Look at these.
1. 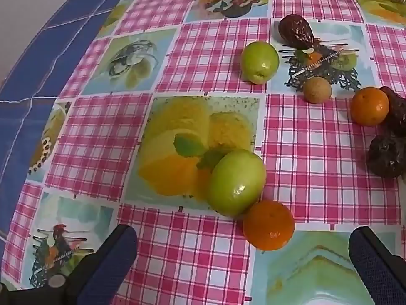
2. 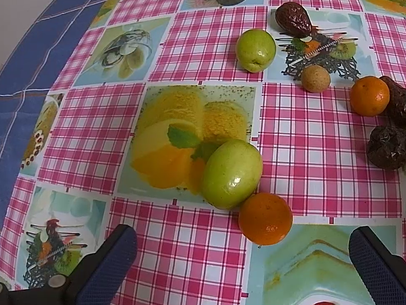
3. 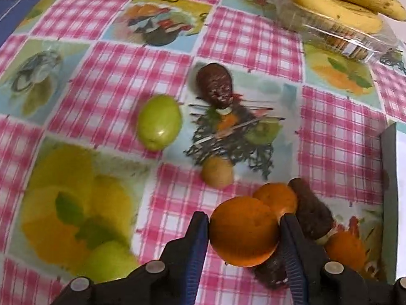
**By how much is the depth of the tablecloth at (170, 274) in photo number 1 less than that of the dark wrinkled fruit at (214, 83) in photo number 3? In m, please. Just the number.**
0.046

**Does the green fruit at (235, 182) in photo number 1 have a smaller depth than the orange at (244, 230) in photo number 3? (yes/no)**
No

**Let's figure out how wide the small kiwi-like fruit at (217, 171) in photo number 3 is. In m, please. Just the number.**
0.026

